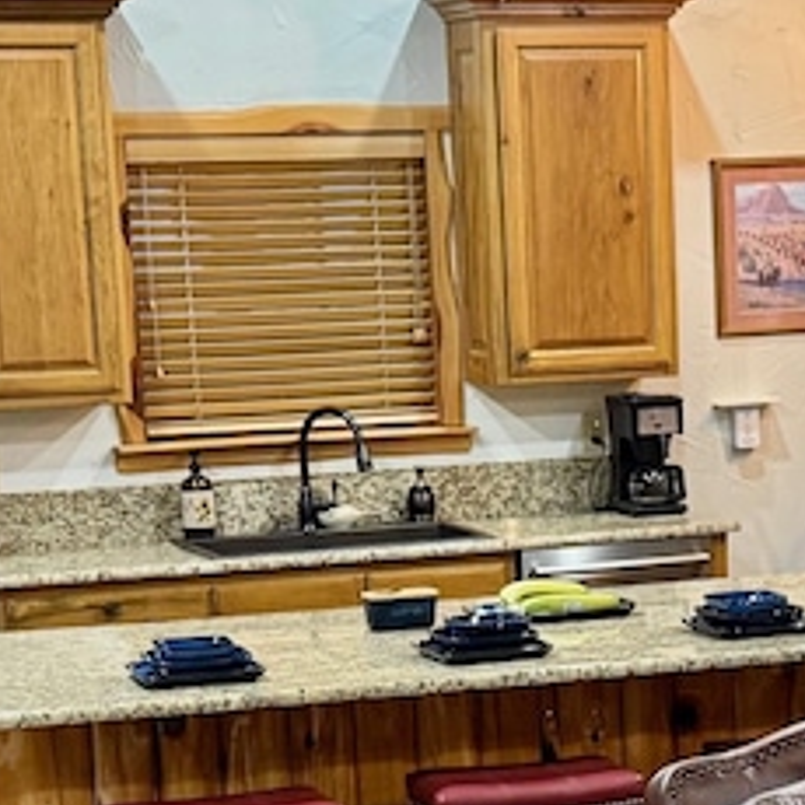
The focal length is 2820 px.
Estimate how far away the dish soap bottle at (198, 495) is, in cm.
795.3
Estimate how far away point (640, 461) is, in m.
8.273
